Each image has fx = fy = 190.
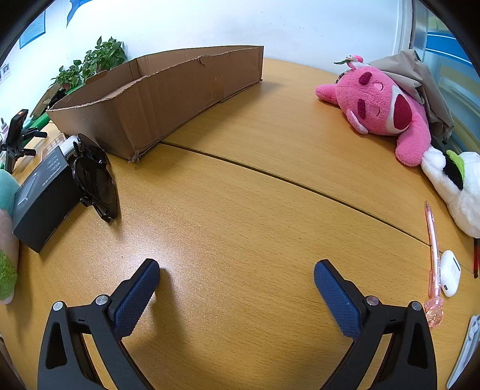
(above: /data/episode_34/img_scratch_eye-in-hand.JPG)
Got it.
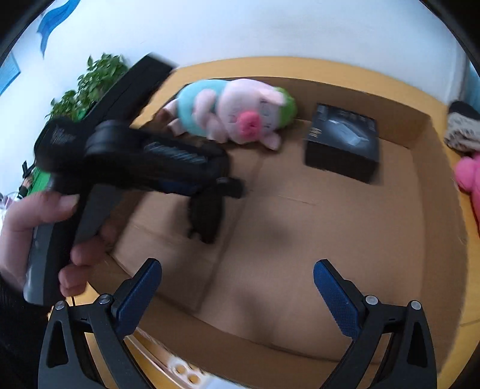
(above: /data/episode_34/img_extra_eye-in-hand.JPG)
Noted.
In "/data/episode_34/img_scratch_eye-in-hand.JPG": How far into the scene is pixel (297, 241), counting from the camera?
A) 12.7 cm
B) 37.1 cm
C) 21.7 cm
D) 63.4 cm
A

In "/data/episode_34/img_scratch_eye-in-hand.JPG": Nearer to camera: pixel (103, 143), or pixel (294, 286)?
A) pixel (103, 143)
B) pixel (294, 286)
B

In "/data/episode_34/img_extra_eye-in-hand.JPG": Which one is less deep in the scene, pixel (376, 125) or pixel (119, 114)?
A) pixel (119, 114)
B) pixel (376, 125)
A

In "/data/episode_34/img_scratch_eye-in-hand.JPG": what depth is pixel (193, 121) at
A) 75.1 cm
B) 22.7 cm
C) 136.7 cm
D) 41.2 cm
B

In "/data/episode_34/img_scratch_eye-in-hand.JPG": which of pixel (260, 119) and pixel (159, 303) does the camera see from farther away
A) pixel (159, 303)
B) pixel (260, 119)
B

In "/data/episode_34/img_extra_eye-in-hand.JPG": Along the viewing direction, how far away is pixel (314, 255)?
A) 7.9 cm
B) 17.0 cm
B

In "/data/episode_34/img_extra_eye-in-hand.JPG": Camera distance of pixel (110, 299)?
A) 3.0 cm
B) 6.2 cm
B

